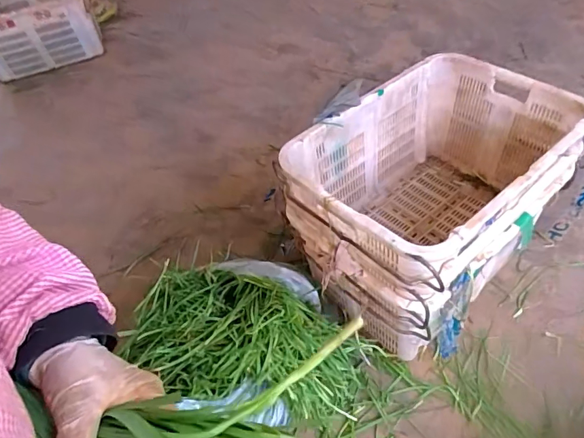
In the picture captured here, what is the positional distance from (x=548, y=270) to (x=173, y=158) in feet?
4.710

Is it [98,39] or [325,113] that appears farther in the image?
[98,39]

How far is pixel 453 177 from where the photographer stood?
141.5 cm

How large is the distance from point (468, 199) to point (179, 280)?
0.869m

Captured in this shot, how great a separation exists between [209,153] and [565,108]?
4.198ft

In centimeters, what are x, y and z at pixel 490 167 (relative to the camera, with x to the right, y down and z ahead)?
(60.5, -15.6, 134.8)

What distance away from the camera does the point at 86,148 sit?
6.722 ft

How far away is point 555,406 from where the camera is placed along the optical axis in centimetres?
110.9

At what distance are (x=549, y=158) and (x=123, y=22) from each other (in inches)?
95.64

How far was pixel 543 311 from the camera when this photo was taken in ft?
4.146

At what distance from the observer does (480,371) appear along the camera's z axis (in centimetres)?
117.9

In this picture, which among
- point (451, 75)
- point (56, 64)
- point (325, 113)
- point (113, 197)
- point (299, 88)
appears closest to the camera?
point (325, 113)

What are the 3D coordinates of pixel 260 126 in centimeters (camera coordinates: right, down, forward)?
(-13.9, -40.1, 195.3)

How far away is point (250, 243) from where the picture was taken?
1.561 meters

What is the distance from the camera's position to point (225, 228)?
1588 millimetres

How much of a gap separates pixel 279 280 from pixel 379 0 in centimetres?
214.4

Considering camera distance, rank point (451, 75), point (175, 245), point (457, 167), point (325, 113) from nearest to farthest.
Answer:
point (325, 113)
point (451, 75)
point (457, 167)
point (175, 245)

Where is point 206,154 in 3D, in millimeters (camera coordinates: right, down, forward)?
(-354, -269, 1863)

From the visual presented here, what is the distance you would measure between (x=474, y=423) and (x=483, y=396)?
72 mm

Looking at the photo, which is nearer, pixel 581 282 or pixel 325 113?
pixel 325 113

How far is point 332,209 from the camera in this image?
36.54 inches

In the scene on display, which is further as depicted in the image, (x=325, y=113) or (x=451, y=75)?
(x=451, y=75)

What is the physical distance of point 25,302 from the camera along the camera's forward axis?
0.311m
